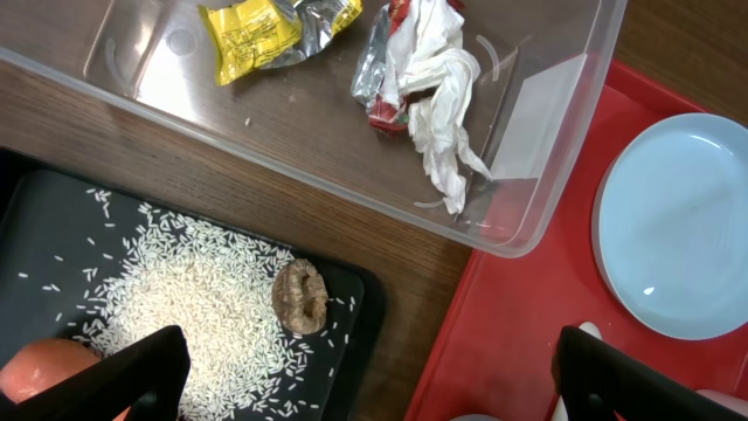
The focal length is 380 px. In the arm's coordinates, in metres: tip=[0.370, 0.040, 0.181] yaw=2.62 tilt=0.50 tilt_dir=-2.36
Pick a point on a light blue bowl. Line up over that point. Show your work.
Light blue bowl: at (671, 206)
Where the gripper would land: (336, 262)
Offset right in the image ≈ 0.288 m
Offset up in the image ≈ 0.045 m
Image right, in the arm's axes = (cos(yaw), sin(yaw)) = (cos(2.62), sin(2.62)) = (-0.867, 0.498)
Image up, in the arm's axes = (-sin(yaw), cos(yaw)) = (-0.498, -0.867)
Move = offset right × image right + offset up × image up = 0.288 × (-0.867, 0.498) + 0.045 × (-0.498, -0.867) = (-0.272, 0.104) m
Target = tip + move = (0.370, 0.040) + (-0.272, 0.104) = (0.098, 0.144) m
Distance to move = √((-0.272)² + 0.104²) = 0.291 m
Lined up before the move (within 0.02 m)? 0.291 ≥ 0.02, so no
